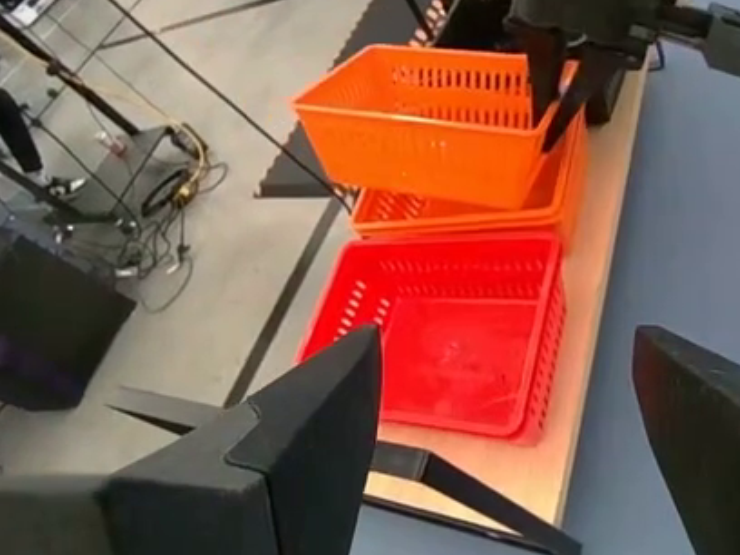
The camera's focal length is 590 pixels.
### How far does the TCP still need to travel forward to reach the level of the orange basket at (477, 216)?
Around 0.241 m forward.

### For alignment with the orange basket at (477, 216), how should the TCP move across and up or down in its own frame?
Go 0.003 m right and 0.041 m down.

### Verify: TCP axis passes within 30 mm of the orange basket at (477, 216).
No.

